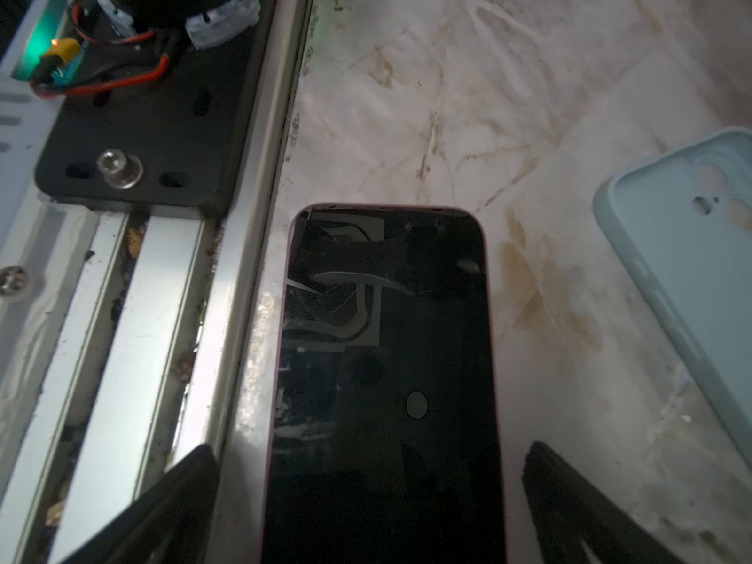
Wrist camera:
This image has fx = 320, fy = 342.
You point straight at the light blue-grey phone case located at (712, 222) after moving 0.14m right and 0.05m up.
In the pointing direction, the distance still to close between the jaws and the light blue-grey phone case is 0.06m.
